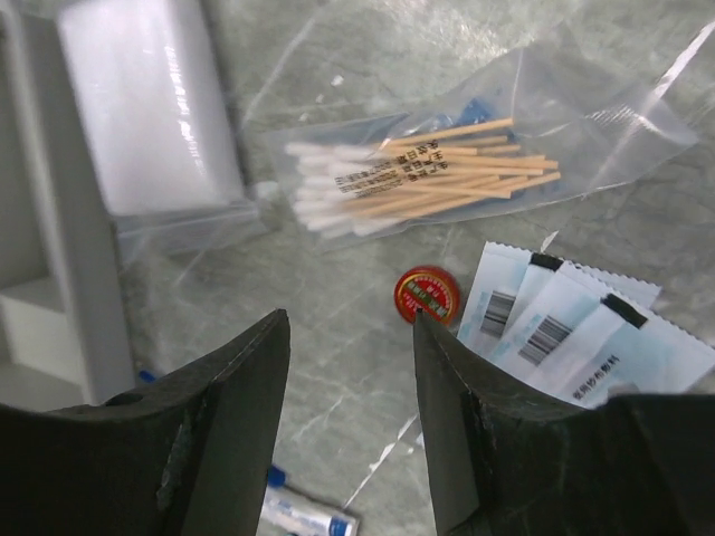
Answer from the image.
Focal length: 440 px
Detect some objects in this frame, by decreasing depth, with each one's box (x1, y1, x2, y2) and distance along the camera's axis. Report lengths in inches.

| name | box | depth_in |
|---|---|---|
| gray plastic box | [0, 0, 135, 411] | 11.5 |
| red round button | [394, 266, 459, 325] | 6.8 |
| white paper packet | [458, 242, 660, 356] | 6.7 |
| white paper packet | [506, 253, 661, 329] | 6.3 |
| white paper packet | [488, 264, 715, 408] | 6.2 |

